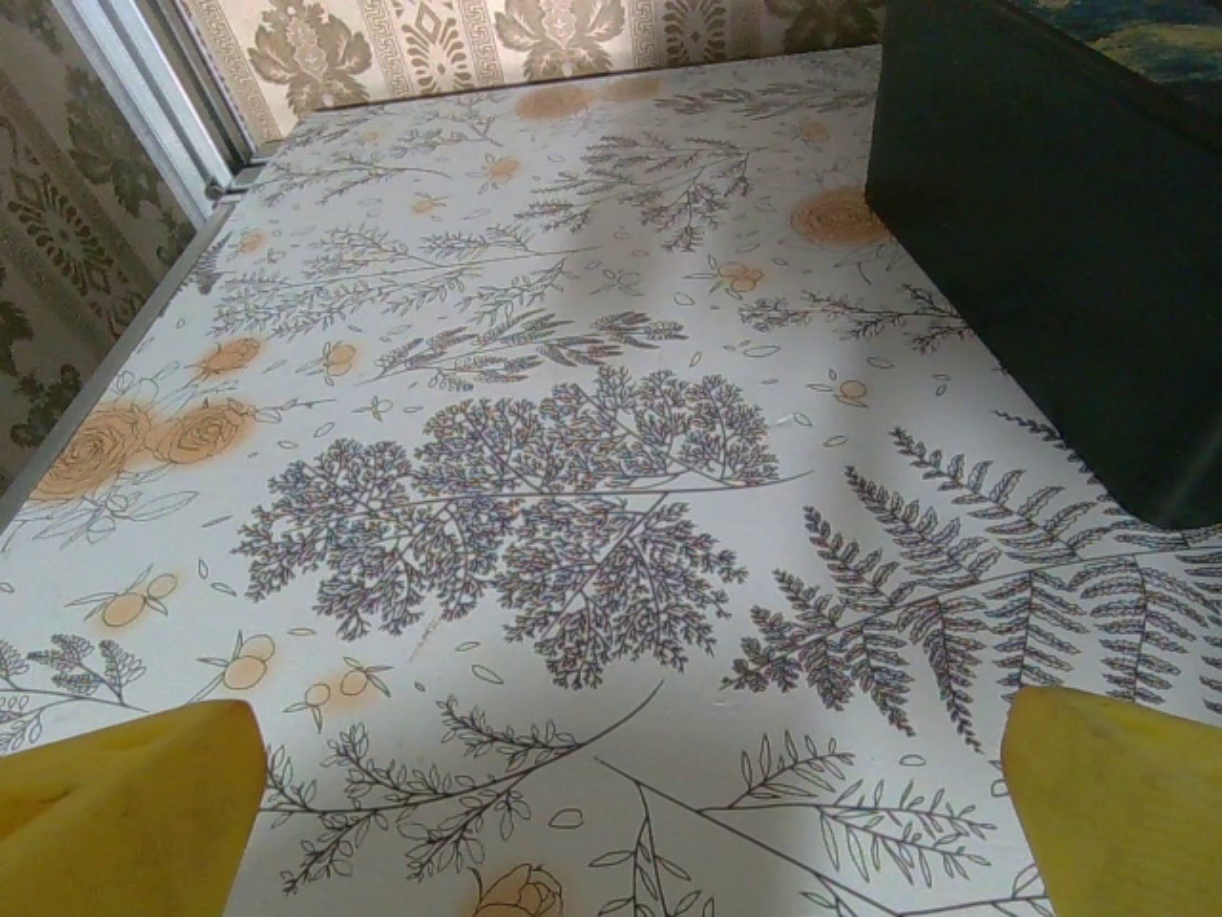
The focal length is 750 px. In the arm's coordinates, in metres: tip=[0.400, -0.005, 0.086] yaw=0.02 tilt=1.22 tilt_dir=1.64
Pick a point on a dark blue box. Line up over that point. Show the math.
Dark blue box: pixel (1060, 230)
Spot straight below the gripper: (677, 883)
Gap right in the image ≈ 0.106 m
Gap up in the image ≈ 0.125 m
Image right, in the arm's axes = (cos(yaw), sin(yaw)) = (cos(0.02), sin(0.02)) = (1.000, 0.020)
Image up, in the arm's axes = (-sin(yaw), cos(yaw)) = (-0.020, 1.000)
Move = gap right * image right + gap up * image up = 0.106 * (1.000, 0.020) + 0.125 * (-0.020, 1.000) = (0.103, 0.127) m
Target = tip + move = (0.400, -0.005) + (0.103, 0.127) = (0.503, 0.122) m
Distance to move = sqrt(0.103^2 + 0.127^2) = 0.164 m
Lined up before moving (within 0.02 m)? 0.164 >= 0.02, so no
